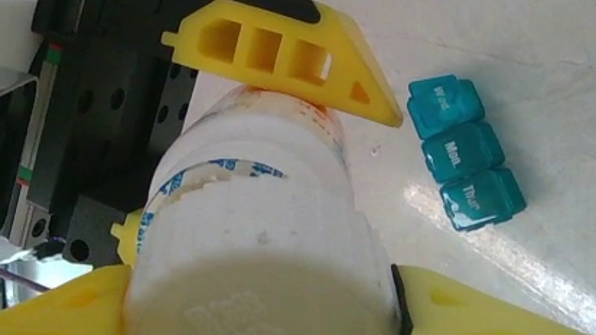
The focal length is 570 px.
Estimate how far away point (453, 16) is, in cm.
35.8
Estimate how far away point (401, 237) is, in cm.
39.2
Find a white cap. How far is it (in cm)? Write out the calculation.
Pixel: (263, 324)
Edges: (126, 304), (394, 304)
Size in pixels = 394 - 126 = 268 px
Real size: about 3.6 cm
Depth = focal length * real size / size in pixels = 570 * 3.6 / 268 = 7.7 cm
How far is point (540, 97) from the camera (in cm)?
32.0
